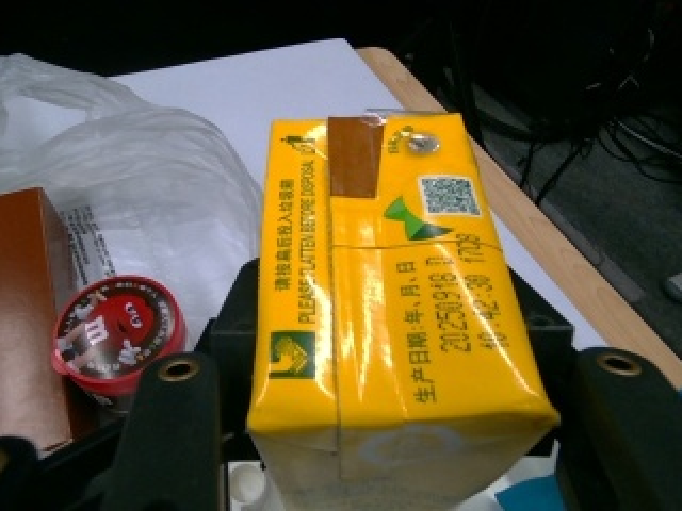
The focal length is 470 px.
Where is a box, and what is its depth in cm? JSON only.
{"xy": [20, 401], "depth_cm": 23.5}
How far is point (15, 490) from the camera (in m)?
0.052
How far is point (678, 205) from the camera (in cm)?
146.6
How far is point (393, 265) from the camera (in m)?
0.075
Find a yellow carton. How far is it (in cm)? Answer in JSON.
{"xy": [403, 409], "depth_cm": 6.3}
